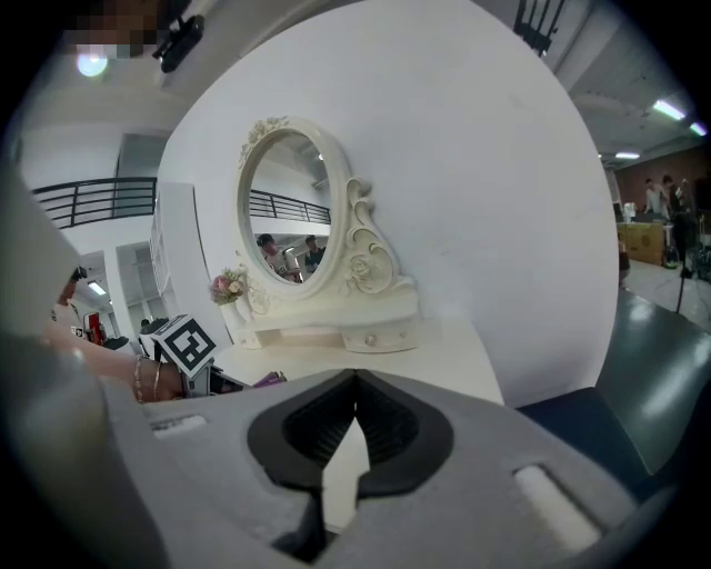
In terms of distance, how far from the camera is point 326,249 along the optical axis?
47.0cm

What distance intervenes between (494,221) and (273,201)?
0.740m

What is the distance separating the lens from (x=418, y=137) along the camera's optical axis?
335 millimetres

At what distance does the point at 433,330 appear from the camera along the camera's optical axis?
37.5 cm

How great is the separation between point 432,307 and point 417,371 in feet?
0.707

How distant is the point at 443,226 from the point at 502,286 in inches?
8.47

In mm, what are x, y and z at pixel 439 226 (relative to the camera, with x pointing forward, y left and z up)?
(381, -207, 146)

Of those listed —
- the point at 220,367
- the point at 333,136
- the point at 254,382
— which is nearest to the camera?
the point at 254,382

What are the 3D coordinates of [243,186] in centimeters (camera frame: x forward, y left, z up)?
(58.3, 48.7, 42.7)

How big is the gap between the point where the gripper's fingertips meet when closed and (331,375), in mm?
17

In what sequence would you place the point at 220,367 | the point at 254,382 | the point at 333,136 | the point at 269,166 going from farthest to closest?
the point at 269,166, the point at 220,367, the point at 333,136, the point at 254,382

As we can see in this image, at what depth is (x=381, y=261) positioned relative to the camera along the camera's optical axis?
0.425 m

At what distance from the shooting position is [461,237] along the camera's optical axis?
0.364 metres

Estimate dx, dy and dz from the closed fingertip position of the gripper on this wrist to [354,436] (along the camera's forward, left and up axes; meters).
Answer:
(0.073, -0.005, -0.150)

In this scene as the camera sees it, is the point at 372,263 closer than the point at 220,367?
Yes

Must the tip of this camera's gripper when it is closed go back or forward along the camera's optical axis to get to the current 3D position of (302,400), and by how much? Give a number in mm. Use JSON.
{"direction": "back", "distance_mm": 42}

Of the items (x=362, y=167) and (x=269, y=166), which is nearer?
(x=362, y=167)

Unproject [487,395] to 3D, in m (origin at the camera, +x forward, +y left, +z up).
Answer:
(0.167, -0.176, -0.148)

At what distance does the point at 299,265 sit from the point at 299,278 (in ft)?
0.164

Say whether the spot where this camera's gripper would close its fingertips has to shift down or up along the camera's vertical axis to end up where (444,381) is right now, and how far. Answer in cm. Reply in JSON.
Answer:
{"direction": "down", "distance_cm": 9.8}

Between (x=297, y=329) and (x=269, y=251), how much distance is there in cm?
34.5

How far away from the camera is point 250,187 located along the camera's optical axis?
0.609m

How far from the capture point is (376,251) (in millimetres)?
424

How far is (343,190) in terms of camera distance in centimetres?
40.4

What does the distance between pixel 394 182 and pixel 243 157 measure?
63.4 cm

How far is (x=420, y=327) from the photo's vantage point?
412 mm

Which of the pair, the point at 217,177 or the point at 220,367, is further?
the point at 217,177
